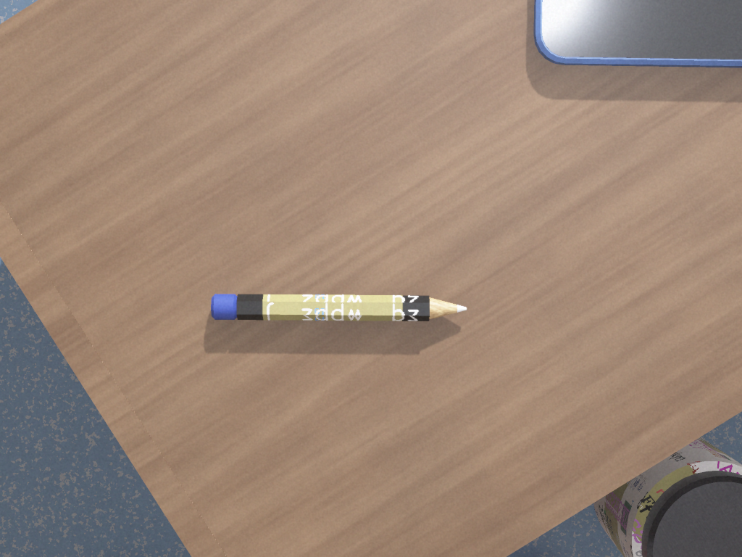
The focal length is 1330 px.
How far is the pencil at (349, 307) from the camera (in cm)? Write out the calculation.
Real size ~ 8.7 cm
Edges: (211, 306), (466, 308)
Size in the image = sqrt((466 - 211)**2 + (308 - 306)**2) = 255 px
Depth = focal length * real size / size in the image = 1330 * 8.7 / 255 = 45.4 cm
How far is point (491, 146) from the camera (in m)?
0.459
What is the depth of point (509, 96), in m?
0.459
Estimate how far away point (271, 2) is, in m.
0.457
